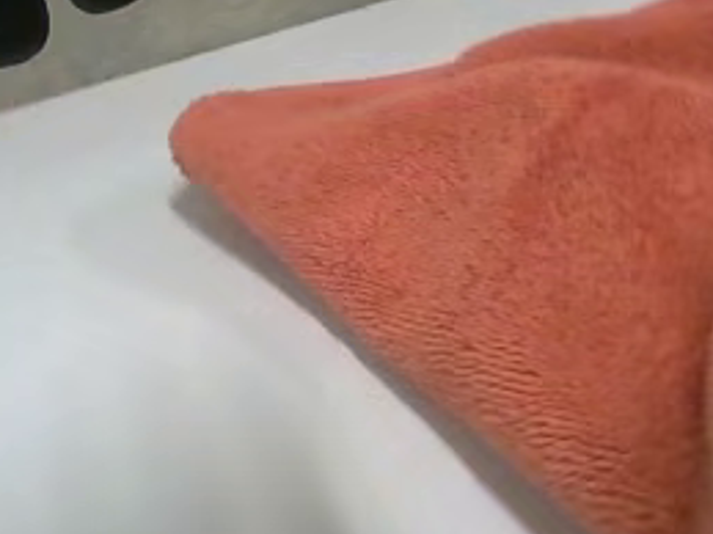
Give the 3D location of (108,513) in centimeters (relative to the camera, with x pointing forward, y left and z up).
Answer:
(30.5, 6.8, -6.8)

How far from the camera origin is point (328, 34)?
69.5 cm

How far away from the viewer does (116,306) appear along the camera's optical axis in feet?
1.339

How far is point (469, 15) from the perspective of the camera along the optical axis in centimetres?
67.4

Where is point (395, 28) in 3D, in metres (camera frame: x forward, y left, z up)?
(0.674, -0.024, 0.151)

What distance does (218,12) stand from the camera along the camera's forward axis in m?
0.702

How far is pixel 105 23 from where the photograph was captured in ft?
2.244

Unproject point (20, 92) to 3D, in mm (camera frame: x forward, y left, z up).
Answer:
(684, 214, 112)

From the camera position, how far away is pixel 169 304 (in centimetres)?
40.1

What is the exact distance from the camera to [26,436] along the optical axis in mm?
344

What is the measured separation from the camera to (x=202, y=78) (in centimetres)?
66.6

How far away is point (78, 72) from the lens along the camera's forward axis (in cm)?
69.1
